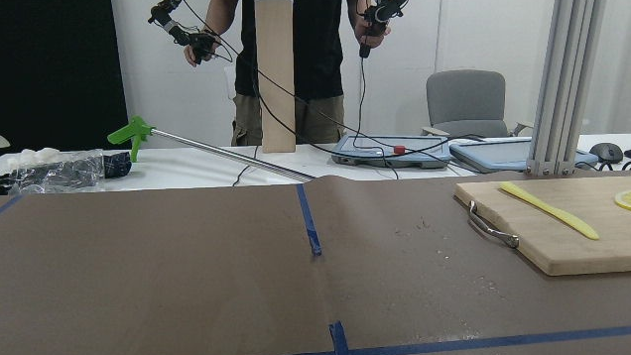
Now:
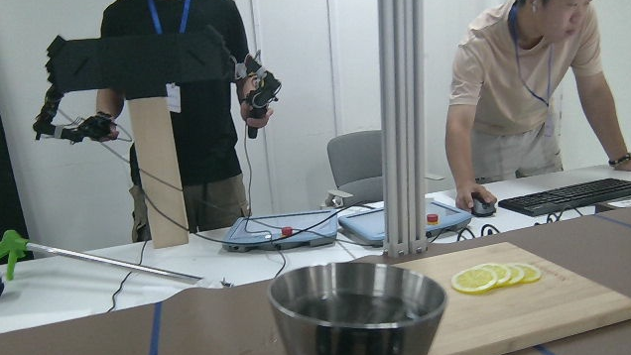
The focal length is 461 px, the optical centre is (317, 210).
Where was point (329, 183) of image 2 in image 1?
[423, 121]
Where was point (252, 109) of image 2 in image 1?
[370, 25]
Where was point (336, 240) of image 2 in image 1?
[448, 166]
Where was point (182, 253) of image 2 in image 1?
[291, 159]
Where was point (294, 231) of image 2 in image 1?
[407, 150]
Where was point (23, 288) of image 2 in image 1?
[146, 169]
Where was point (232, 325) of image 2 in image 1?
[380, 209]
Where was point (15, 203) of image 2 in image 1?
[121, 103]
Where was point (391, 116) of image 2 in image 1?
[568, 19]
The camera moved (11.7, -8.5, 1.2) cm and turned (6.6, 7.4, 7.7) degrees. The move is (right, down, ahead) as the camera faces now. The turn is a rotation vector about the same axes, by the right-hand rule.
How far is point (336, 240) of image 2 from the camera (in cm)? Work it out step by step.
Match in image 1: (448, 166)
Lens distortion: small
Corrected for the turn = (448, 166) rotated by (-6.6, -7.4, -7.7) degrees = (382, 207)
Shift in x = 382 − 336 = 46 px
Pixels from centre = 382 − 317 = 65 px
Depth = (focal length × move right − pixels from centre × move ahead) ÷ shift = (461 × 11.7 − 65 × 1.2) ÷ 46 = (5393.7 − 78) ÷ 46 = 5315.7 ÷ 46 = 115.6 cm
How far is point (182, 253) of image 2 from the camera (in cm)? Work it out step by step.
Match in image 1: (291, 159)
Lens distortion: small
Corrected for the turn = (291, 159) rotated by (-6.6, -7.4, -7.7) degrees = (228, 220)
Shift in x = 228 − 182 = 46 px
Pixels from centre = 228 − 317 = -89 px
Depth = (focal length × move right − pixels from centre × move ahead) ÷ shift = (461 × 11.7 − (-89) × 1.2) ÷ 46 = (5393.7 − (-106.8)) ÷ 46 = 5500.5 ÷ 46 = 119.6 cm
